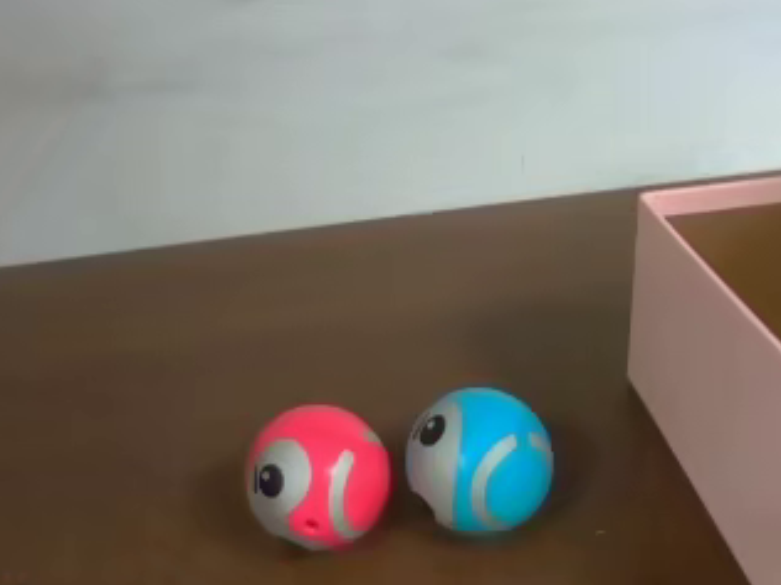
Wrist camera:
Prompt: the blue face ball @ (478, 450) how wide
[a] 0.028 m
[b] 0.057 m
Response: [b]

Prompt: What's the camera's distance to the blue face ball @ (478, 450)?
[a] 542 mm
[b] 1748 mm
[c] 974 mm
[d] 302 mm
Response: [d]

